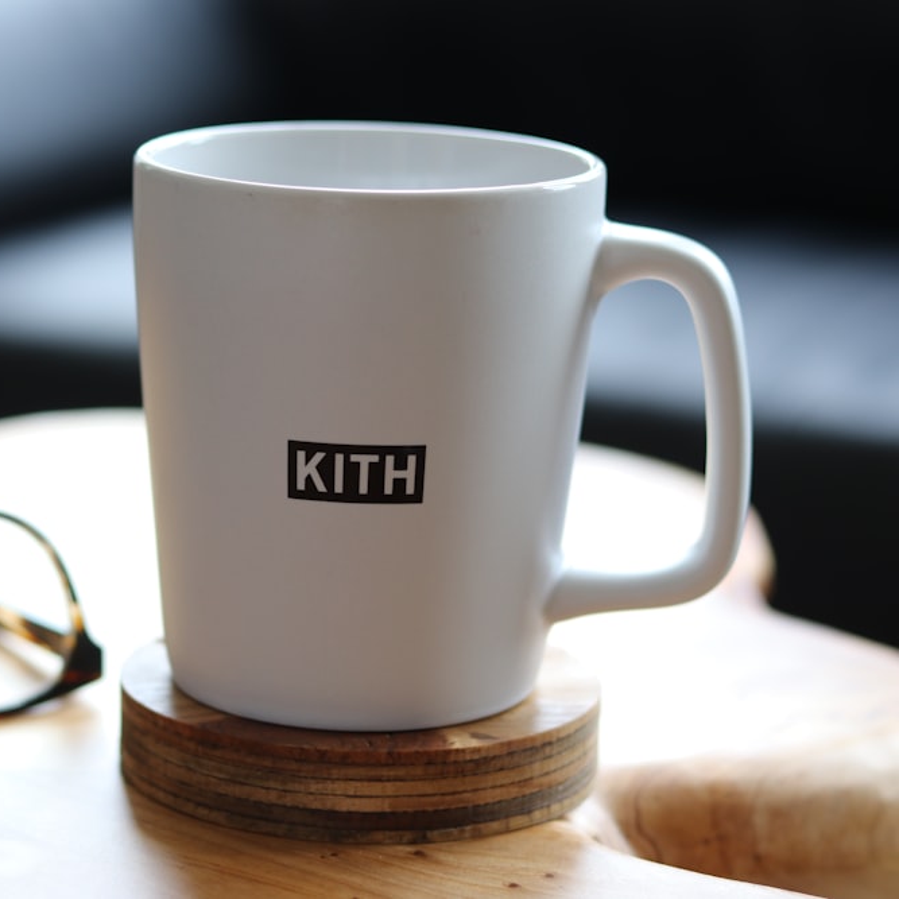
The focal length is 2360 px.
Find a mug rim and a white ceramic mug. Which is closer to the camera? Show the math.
Mug rim: at (360, 127), depth ≈ 47.3 cm
White ceramic mug: at (392, 413), depth ≈ 41.8 cm
Depths: 41.8 < 47.3
Closer to the camera: white ceramic mug
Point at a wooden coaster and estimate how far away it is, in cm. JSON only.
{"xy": [364, 764], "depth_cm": 43.3}
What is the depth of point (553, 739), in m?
0.444
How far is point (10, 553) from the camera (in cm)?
57.9
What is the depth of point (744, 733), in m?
0.481
